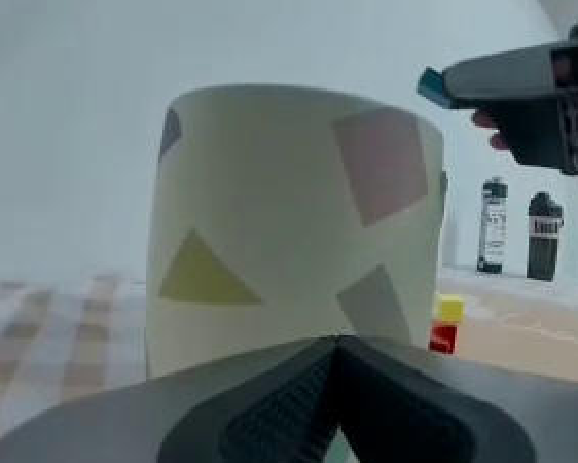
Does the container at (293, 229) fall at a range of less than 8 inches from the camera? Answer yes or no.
yes

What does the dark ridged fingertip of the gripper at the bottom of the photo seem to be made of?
Rubber or plastic

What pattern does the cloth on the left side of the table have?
It has a brown and white checked pattern.

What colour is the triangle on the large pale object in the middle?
Yellow

